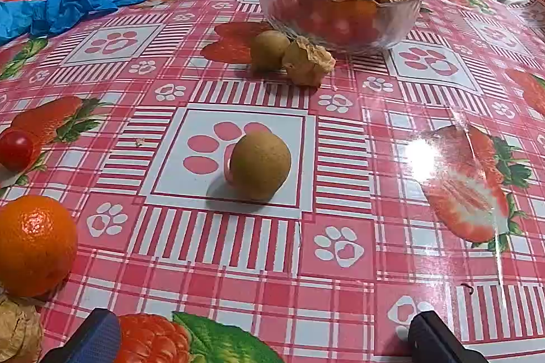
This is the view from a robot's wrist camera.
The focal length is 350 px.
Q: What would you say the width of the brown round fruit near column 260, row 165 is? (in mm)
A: 25
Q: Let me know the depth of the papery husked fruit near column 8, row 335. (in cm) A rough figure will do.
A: 9
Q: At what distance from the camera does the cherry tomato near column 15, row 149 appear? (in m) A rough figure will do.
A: 0.15
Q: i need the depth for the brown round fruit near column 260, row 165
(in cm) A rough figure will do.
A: 13
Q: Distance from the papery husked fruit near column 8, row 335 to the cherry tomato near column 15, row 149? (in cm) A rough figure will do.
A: 11
